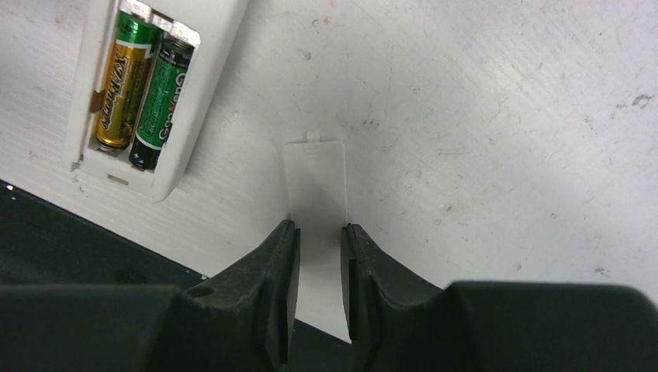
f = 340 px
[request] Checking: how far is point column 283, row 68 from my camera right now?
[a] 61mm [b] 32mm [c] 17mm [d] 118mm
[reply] d
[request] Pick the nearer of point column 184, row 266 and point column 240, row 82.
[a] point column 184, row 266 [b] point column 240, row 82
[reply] b
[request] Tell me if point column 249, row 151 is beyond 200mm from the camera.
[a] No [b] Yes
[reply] a
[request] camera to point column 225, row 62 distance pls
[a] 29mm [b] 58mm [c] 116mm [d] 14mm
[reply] c
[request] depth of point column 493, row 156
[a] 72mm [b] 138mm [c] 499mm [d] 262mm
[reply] b
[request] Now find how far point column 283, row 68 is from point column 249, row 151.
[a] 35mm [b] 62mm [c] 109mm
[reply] a
